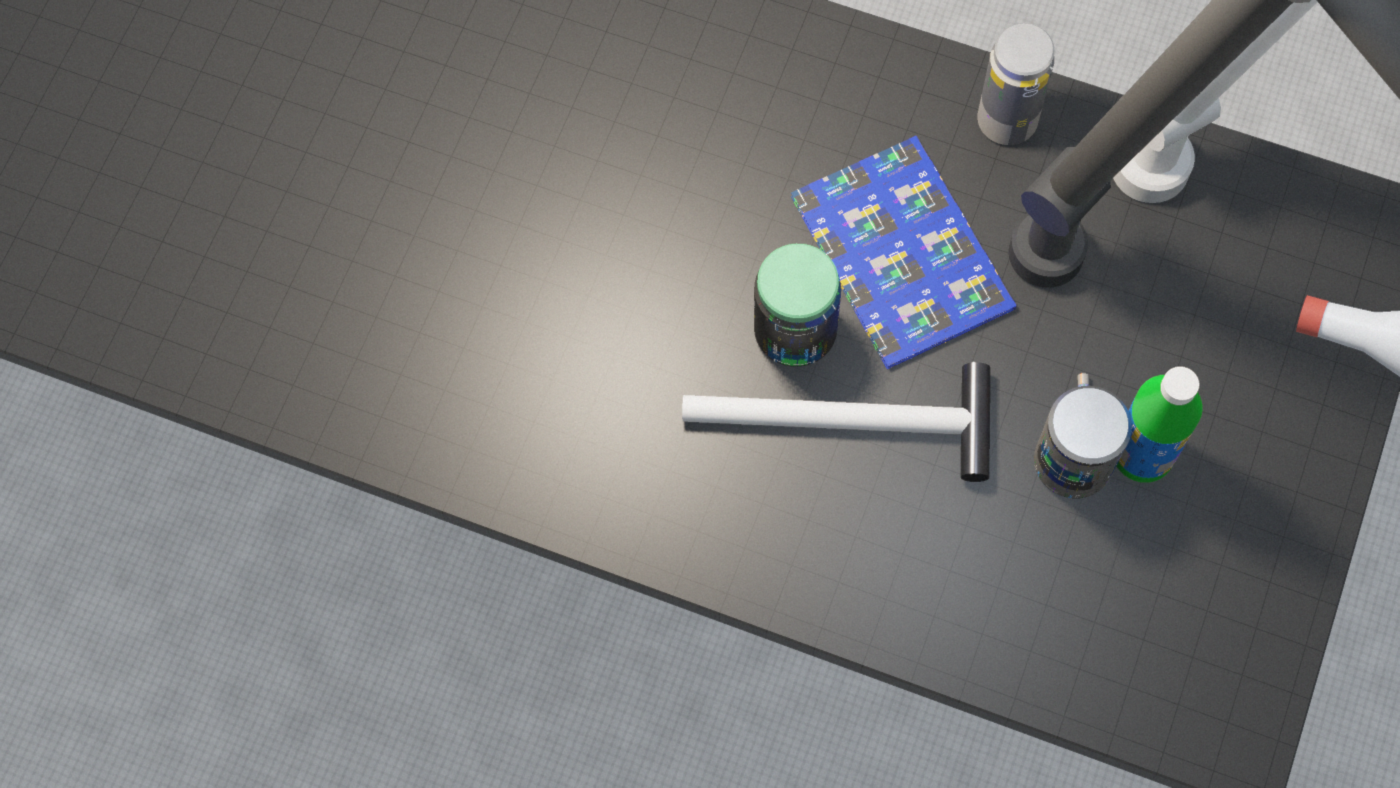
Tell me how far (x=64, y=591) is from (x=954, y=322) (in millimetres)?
1448

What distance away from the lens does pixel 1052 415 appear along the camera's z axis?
188.7 centimetres

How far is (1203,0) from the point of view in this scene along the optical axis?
3.170 m

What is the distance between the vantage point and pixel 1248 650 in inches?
75.56

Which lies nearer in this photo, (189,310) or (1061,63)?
(189,310)

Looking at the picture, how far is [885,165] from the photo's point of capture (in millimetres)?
2086

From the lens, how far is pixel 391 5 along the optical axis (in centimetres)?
217.2

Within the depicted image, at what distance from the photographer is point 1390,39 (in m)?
1.388

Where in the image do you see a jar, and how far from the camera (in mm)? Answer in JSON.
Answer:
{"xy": [796, 305], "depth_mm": 1914}

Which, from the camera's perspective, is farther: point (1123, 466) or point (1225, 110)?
point (1225, 110)

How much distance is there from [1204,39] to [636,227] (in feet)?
2.287

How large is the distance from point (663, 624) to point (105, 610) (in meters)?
0.760

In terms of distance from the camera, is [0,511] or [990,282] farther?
[0,511]

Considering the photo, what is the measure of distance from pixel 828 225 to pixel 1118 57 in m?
1.230

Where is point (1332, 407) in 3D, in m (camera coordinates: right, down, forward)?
(0.597, 0.013, 1.998)

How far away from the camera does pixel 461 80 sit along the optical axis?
2.140 metres

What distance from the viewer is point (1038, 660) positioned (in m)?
1.920

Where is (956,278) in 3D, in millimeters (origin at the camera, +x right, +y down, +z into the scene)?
(248, -111, 2042)
